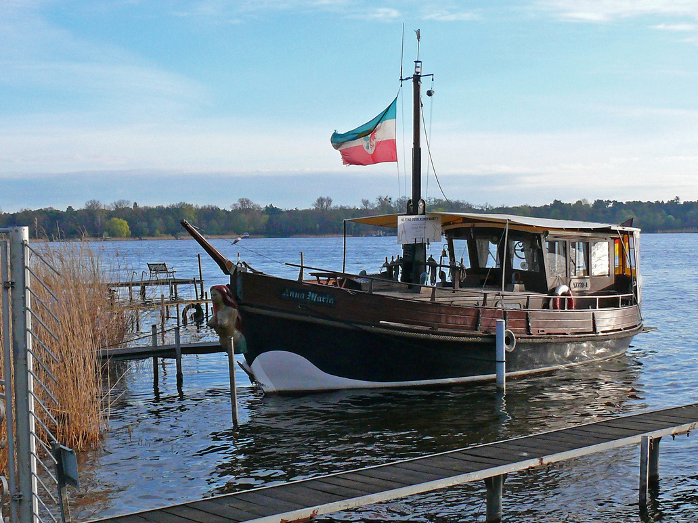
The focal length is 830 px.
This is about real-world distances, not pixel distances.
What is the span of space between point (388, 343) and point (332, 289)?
1.45 meters

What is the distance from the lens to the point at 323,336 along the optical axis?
1480 cm

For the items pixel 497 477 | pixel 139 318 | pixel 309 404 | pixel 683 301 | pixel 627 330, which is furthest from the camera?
pixel 683 301

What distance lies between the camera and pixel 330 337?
14.8 metres

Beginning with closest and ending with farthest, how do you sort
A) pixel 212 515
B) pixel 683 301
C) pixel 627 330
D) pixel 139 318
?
pixel 212 515
pixel 627 330
pixel 139 318
pixel 683 301

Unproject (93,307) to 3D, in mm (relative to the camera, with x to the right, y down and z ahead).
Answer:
(-4715, 850, 15460)

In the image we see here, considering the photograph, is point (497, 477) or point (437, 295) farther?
point (437, 295)

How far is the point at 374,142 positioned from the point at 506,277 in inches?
149

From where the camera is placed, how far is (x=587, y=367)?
59.7 ft

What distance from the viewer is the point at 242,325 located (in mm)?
15197

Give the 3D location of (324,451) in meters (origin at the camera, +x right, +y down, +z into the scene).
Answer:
(-0.33, 2.62, 11.45)

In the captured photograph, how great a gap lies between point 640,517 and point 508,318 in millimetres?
7218

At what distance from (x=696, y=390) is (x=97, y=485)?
1211 cm

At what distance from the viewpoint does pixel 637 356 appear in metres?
21.3

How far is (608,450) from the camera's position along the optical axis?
11.0 m

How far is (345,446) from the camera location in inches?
461

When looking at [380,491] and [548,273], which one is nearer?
[380,491]

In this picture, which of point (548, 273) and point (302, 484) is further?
point (548, 273)

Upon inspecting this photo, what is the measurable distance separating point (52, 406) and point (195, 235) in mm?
4529

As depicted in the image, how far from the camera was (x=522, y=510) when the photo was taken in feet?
28.6

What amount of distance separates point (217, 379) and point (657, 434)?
11491 mm

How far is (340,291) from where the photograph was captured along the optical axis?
46.9ft

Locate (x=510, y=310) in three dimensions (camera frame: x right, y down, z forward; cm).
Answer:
(303, 91, 1542)
